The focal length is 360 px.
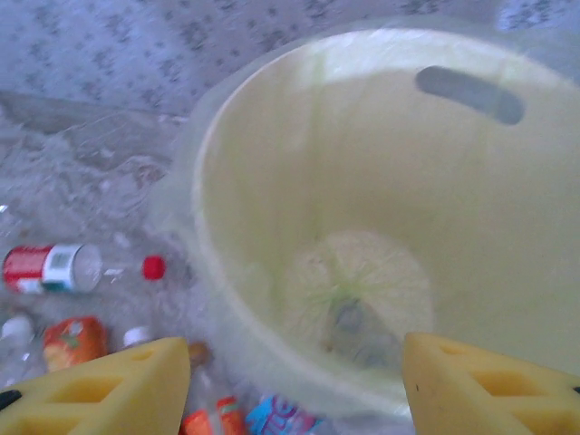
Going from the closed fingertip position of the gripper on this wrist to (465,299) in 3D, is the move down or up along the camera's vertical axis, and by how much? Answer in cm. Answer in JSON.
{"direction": "down", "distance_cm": 5.4}

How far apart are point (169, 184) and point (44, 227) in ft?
1.482

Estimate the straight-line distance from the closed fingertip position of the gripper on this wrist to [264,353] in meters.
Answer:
0.077

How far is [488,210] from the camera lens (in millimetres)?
331

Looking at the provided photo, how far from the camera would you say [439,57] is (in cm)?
27.8

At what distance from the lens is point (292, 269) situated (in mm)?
478

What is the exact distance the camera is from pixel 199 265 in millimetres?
180

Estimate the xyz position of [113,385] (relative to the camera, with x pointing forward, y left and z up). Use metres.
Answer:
(0.070, 0.035, -0.033)

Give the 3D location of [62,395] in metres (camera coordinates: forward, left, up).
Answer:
(0.067, 0.043, -0.034)

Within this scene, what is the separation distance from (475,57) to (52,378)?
1.017ft

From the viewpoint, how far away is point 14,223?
0.541 m

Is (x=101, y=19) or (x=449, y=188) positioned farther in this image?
(x=101, y=19)

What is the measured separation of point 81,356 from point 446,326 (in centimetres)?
42.0

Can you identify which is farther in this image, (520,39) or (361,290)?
(361,290)

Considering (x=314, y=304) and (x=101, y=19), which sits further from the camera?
(x=101, y=19)

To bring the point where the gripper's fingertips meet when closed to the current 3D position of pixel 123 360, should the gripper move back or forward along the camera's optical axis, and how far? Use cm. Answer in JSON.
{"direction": "back", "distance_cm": 1.7}

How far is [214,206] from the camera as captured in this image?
21.6cm

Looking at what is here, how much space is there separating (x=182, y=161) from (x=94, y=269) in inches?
13.67

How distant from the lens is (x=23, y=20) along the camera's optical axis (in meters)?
0.531

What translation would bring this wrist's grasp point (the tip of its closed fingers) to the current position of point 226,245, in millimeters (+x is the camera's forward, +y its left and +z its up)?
(102, 37, 20)

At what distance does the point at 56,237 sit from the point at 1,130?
279mm

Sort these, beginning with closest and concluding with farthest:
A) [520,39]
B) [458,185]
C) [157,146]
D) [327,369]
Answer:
[327,369], [520,39], [458,185], [157,146]

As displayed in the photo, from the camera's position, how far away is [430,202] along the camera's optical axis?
0.390 m

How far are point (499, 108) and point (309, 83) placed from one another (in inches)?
6.02

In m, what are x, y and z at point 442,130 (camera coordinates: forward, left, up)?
(0.323, -0.139, 0.081)

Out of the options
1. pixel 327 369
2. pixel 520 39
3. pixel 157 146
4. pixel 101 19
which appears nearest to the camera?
pixel 327 369

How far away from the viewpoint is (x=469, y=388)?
63 millimetres
